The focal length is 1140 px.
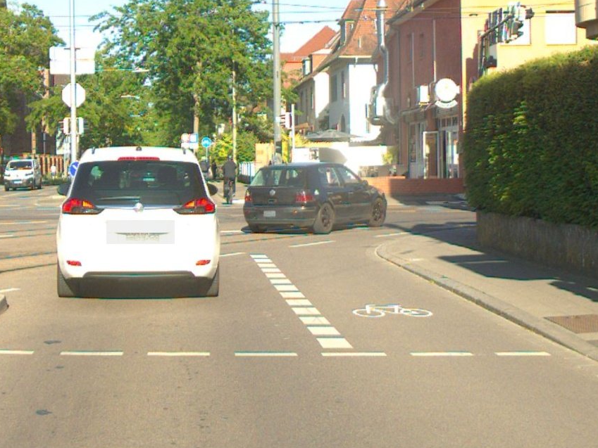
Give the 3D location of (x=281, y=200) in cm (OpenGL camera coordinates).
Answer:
(-35, 44, -2220)

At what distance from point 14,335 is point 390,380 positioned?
11.4 ft

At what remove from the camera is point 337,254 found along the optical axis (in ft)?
59.5

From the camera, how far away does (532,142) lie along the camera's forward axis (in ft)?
49.8

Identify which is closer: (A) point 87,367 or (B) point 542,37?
(A) point 87,367

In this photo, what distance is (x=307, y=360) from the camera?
8.77m

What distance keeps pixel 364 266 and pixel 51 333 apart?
7.10m

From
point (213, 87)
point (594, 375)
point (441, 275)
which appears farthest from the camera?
point (213, 87)

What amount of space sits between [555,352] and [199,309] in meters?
3.88

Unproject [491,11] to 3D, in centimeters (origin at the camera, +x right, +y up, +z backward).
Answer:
(702, 743, -4193)

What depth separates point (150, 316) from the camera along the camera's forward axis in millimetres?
11210

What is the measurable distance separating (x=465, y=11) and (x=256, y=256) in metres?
26.4

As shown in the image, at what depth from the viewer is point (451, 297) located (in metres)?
12.8

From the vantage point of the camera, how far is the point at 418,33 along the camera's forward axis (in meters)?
49.7

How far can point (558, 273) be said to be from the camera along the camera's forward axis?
13925 mm

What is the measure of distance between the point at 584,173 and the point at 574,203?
1.60 ft

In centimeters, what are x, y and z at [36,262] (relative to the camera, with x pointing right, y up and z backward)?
(-390, -56, -1676)

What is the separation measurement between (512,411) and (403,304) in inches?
199

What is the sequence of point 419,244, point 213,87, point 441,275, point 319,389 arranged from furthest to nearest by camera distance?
point 213,87
point 419,244
point 441,275
point 319,389

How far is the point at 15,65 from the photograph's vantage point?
75.2 m

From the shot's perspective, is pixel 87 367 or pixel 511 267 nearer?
pixel 87 367

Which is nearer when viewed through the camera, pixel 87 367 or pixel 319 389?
pixel 319 389

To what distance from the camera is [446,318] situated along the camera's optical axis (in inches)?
438
